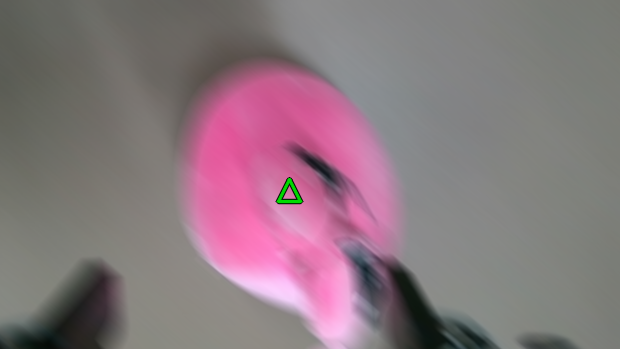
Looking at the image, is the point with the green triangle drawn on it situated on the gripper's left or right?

right

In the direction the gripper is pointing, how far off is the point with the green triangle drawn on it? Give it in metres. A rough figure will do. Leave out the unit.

0.05

